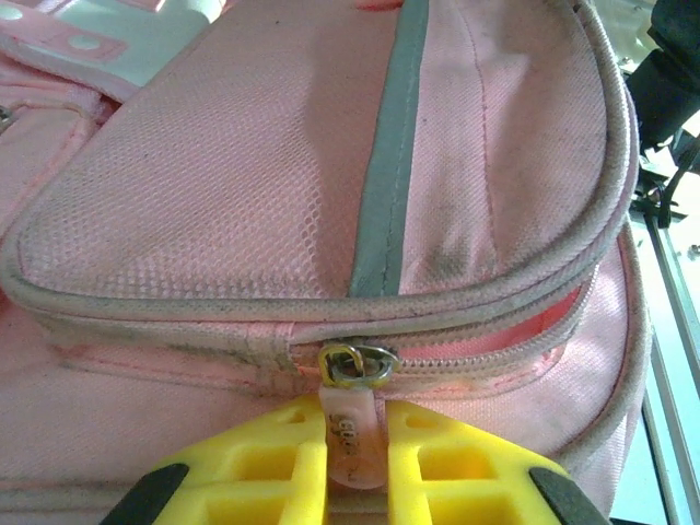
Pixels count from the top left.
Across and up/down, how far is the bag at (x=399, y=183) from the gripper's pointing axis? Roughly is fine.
The in-plane displacement from the gripper axis to the bag at (x=399, y=183) amounts to 1 centimetre to the right and 5 centimetres up.

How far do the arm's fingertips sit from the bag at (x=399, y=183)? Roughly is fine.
The separation between the fingertips and the bag at (x=399, y=183) measures 5 centimetres.

